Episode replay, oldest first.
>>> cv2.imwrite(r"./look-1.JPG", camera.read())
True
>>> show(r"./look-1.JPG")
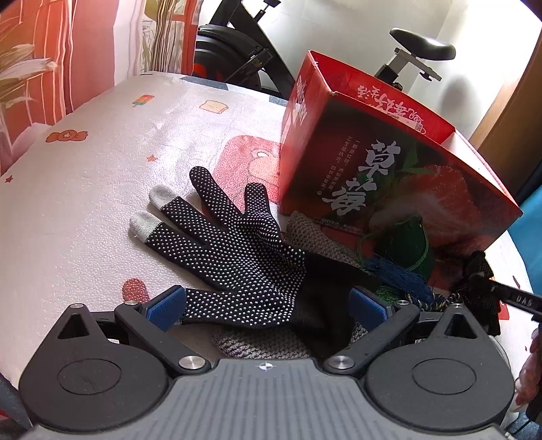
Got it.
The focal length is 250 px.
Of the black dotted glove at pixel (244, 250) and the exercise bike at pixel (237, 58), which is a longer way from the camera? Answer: the exercise bike
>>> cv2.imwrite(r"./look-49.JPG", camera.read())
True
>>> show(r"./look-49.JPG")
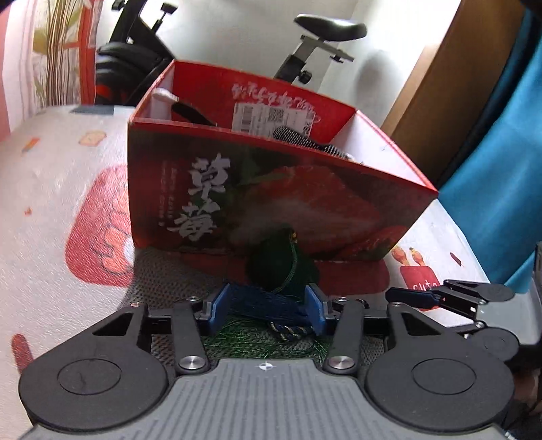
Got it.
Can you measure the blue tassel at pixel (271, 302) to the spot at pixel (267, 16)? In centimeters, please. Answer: 112.5 cm
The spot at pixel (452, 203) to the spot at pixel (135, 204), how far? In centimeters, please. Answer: 69.9 cm
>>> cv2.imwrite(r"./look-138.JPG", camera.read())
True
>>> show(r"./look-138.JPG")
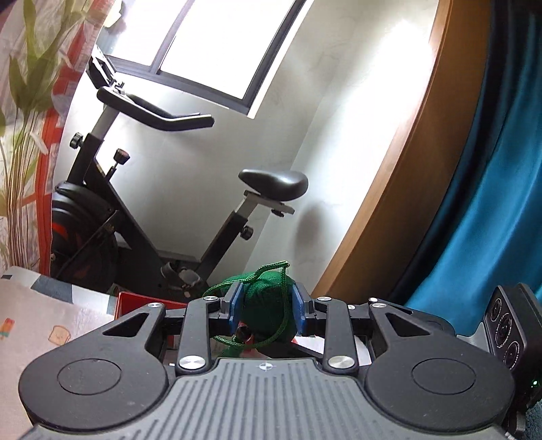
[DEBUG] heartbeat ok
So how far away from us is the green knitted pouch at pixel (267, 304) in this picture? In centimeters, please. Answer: 14.8 cm
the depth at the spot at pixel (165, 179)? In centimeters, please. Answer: 103.7 cm
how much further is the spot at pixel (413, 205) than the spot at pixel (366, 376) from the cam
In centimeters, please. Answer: 65.7 cm
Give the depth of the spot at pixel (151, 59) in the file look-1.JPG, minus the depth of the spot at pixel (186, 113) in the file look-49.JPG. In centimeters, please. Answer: 24.7 cm
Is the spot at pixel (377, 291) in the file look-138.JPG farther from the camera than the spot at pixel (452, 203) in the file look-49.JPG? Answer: yep
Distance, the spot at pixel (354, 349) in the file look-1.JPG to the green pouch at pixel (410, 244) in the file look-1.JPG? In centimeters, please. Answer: 18.1 cm
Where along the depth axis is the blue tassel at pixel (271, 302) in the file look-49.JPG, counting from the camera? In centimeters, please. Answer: 18.4 cm
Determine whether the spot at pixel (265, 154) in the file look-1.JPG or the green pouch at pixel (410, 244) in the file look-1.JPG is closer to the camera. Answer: the green pouch at pixel (410, 244) in the file look-1.JPG
